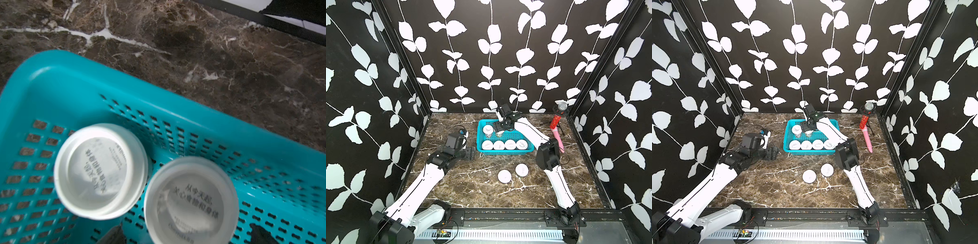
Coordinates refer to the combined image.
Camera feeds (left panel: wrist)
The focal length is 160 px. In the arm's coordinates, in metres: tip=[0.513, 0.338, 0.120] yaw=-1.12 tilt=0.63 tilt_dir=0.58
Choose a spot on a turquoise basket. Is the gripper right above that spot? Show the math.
Turquoise basket: pixel (132, 94)
Going straight down, the gripper lands at: (189, 220)
Error right in the image ≈ -0.033 m
Error up in the image ≈ 0.078 m
Image right, in the arm's axes = (cos(yaw), sin(yaw)) = (cos(-1.12), sin(-1.12)) = (0.436, -0.900)
Image up, in the arm's axes = (-sin(yaw), cos(yaw)) = (0.900, 0.436)
Move = error right * image right + error up * image up = -0.033 * (0.436, -0.900) + 0.078 * (0.900, 0.436) = (0.056, 0.064) m
Target = tip + move = (0.513, 0.338) + (0.056, 0.064) = (0.569, 0.402) m
Length of the move = sqrt(0.056^2 + 0.064^2) = 0.085 m
Lined up (within 0.02 m)? 0.085 >= 0.02, so no
